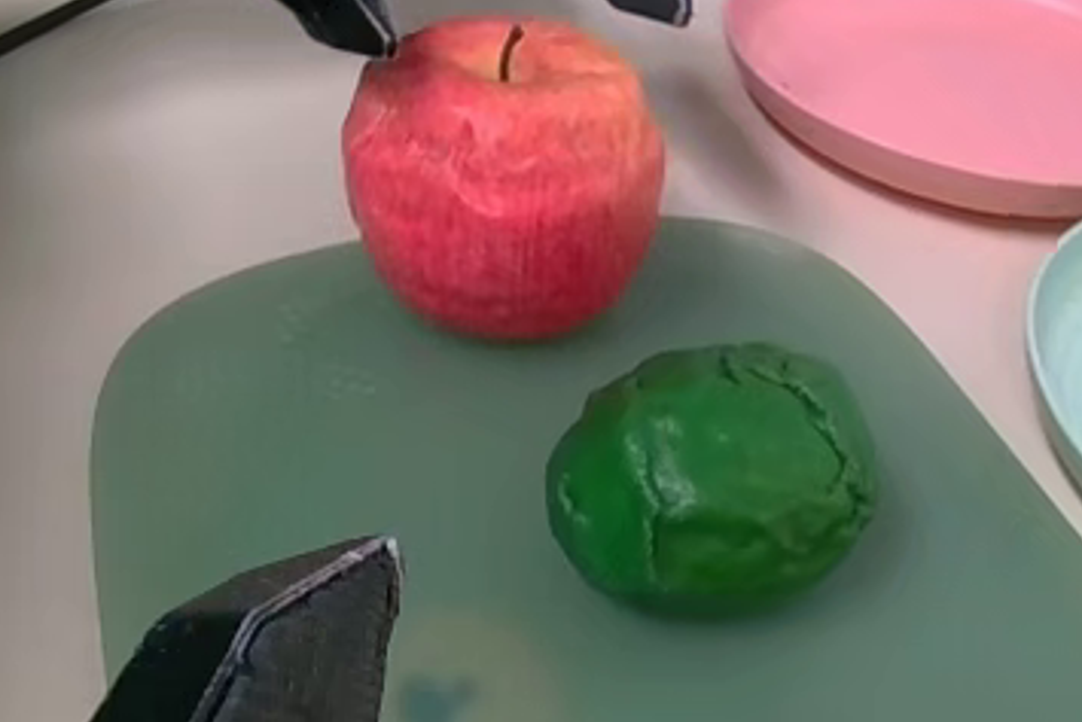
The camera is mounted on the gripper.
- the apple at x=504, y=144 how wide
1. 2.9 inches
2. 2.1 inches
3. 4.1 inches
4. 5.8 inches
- 1
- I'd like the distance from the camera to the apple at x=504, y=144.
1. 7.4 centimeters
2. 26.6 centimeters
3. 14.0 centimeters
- 2
